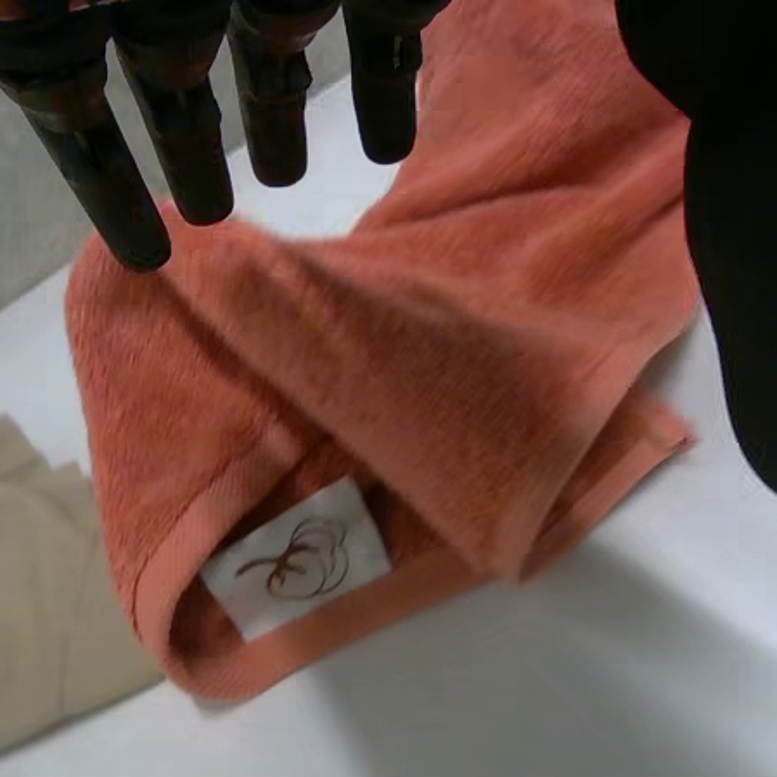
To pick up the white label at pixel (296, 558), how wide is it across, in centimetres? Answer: 3.0 centimetres
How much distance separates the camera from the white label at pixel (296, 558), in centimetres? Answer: 20.5 centimetres
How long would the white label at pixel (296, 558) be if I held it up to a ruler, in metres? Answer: 0.053 metres
